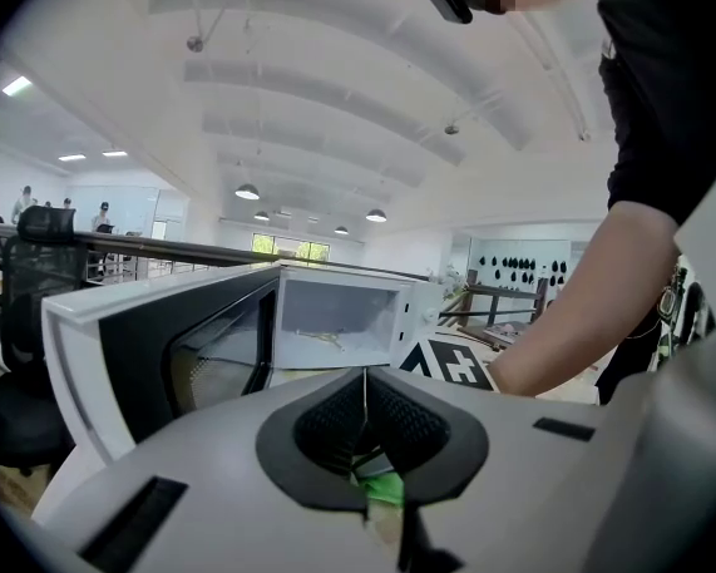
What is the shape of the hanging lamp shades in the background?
Dome-shaped
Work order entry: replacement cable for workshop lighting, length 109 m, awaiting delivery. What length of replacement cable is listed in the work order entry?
109 m
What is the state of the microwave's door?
Open
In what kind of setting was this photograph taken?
It was taken in a large indoor space with white walls and a high white ceiling.
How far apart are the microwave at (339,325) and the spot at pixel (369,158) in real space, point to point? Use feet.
roughly 13.8 ft
